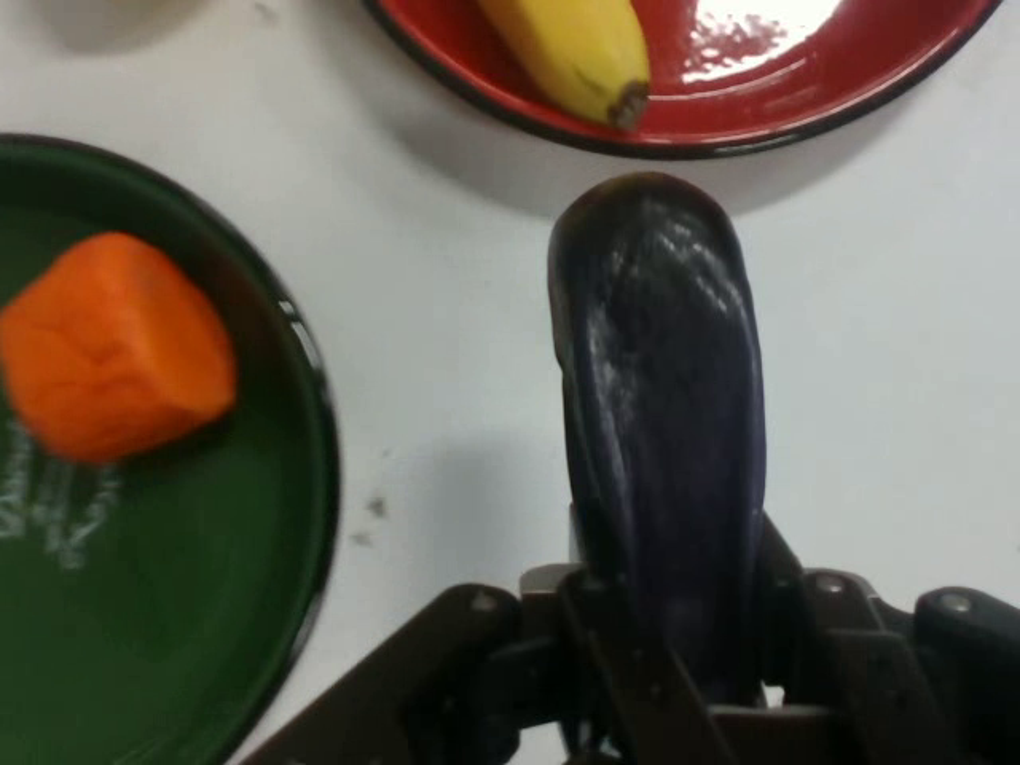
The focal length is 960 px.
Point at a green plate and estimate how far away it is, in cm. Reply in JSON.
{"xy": [241, 560], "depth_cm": 30.9}
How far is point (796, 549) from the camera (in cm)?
32.0
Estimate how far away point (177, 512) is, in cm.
31.3
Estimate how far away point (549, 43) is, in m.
0.295
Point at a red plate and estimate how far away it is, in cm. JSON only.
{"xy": [799, 96], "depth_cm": 31.8}
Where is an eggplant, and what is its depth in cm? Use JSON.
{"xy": [660, 431], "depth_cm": 15.3}
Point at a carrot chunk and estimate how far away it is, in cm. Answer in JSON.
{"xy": [112, 365], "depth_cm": 27.2}
